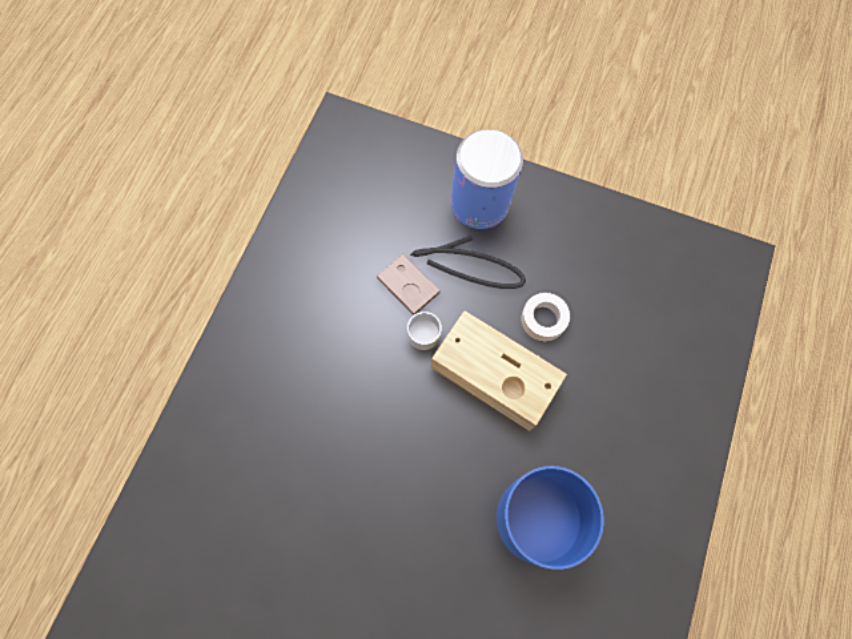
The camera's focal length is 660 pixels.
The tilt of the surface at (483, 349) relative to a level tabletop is 0°.
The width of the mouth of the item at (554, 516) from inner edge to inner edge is 3.6 inches.
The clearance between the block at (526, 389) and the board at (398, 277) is 1.7 inches.
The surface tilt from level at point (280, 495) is 0°.
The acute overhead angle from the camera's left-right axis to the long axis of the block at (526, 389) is 33°.
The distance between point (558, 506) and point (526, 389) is 5.2 inches.
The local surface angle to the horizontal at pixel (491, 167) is 0°.
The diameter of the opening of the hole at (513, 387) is 1.0 inches.
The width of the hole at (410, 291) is 0.8 inches.
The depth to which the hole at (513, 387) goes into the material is 0.8 inches.
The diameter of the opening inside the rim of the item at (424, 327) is 1.4 inches.
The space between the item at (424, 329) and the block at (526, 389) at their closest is 0.4 inches.
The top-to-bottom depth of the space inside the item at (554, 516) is 2.9 inches.
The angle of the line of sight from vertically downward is 19°.
